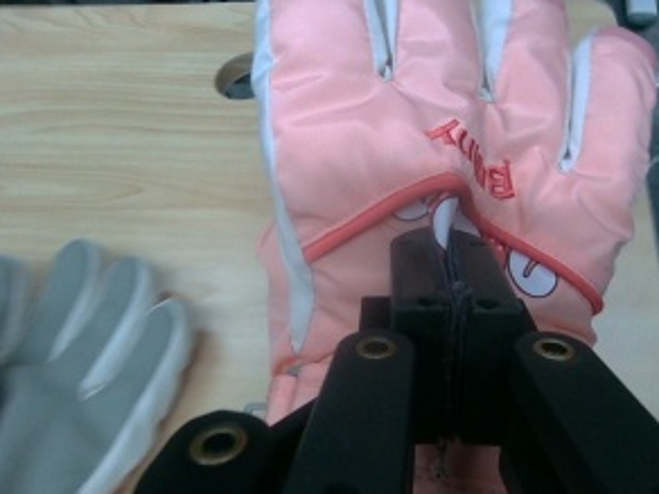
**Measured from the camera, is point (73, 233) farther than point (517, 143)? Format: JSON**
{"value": true}

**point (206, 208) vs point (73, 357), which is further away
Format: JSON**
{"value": "point (206, 208)"}

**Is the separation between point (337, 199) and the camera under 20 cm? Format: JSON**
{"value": true}

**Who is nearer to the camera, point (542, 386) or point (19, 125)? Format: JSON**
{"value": "point (542, 386)"}

